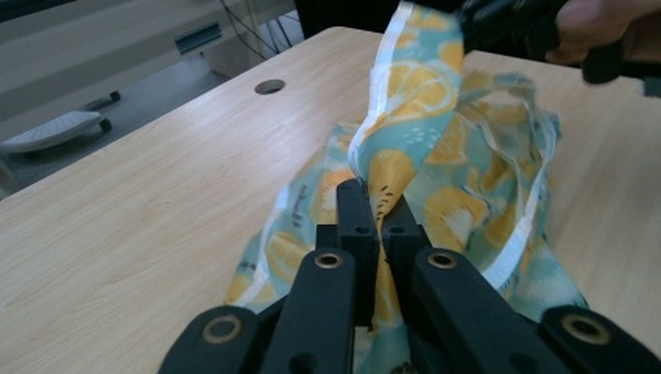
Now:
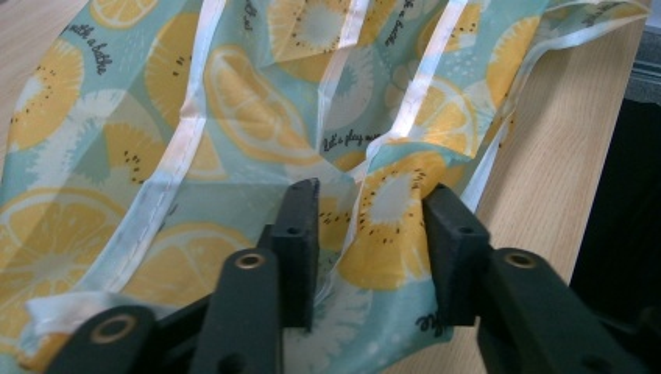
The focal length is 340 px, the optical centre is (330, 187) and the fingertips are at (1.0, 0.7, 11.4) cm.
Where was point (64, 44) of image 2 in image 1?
[243, 275]
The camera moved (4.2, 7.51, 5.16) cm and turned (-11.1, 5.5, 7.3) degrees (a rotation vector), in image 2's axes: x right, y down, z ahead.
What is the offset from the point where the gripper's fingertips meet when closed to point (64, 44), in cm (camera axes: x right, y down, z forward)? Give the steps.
Match in image 1: (243, 275)
Lens distortion: small
Without the rotation = (243, 275) rotated by (11.1, -5.5, -7.3) degrees = (219, 221)
Parallax in y = 221 − 44 = 177 px
Pixels from centre = 221 − 187 = 34 px
Depth = (focal length × move down − pixels from centre × move ahead) ÷ parallax = (340 × 7.51 − 34 × 5.16) ÷ 177 = (2553.4 − 175.44) ÷ 177 = 2377.96 ÷ 177 = 13.4 cm
Right of the camera = (x − centre x) × depth ÷ focal length = (64 − 330) × 13.4 ÷ 340 = -10.5 cm
Down from the camera = (y − centre y) × depth ÷ focal length = (44 − 187) × 13.4 ÷ 340 = -5.6 cm
From the fingertips = (right, down, depth) − fingertips = (-10.5, -5.6, 13.4) − (1.0, 0.7, 11.4) = (-11.5, -6.3, 2.0) cm
Is that point where the fingertips would close? no
